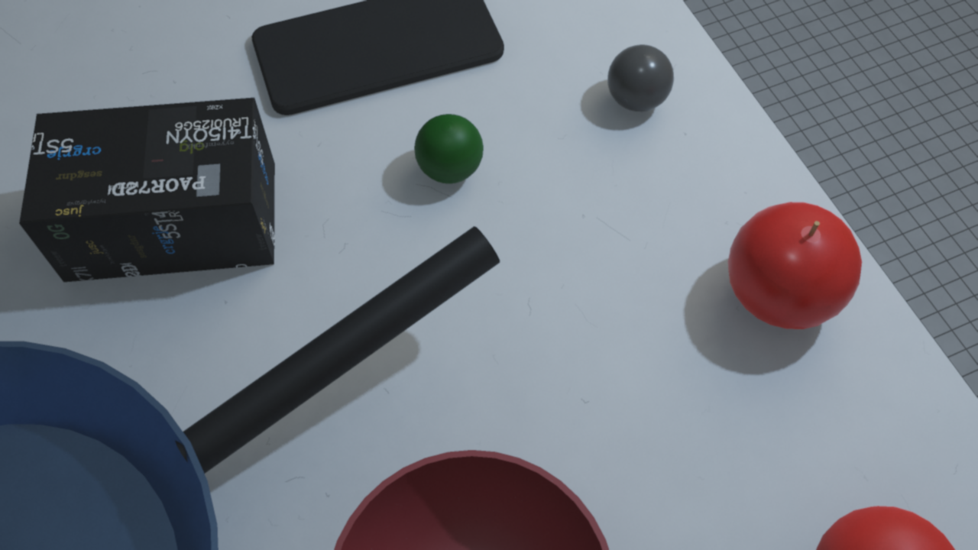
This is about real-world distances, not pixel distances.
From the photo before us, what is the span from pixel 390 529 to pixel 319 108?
0.895 ft

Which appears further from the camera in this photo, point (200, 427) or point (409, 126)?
point (409, 126)

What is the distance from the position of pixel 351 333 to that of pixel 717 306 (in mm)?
205

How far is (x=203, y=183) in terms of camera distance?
49.7 centimetres

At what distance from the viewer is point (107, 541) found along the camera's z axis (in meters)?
0.464

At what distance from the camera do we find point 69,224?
49.0 cm

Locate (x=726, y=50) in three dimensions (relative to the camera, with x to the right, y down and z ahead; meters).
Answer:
(0.414, -0.391, 1.703)

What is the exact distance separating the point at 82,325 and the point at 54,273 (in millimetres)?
39

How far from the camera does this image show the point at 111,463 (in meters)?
0.483

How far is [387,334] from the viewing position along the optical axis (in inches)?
18.14

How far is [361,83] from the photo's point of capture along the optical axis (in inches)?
23.59

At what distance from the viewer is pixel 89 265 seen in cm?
52.5

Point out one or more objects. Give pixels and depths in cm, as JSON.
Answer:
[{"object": "ball", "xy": [448, 148], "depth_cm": 54.1}, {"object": "box", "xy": [151, 189], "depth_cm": 49.5}]

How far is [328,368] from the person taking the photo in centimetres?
45.5

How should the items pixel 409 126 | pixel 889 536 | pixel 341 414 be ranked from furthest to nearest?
pixel 409 126
pixel 341 414
pixel 889 536

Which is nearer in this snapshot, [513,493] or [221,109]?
[513,493]

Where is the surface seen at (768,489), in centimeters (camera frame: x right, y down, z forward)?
(13.8, 10.6, 48.3)

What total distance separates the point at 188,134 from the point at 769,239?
0.998 ft
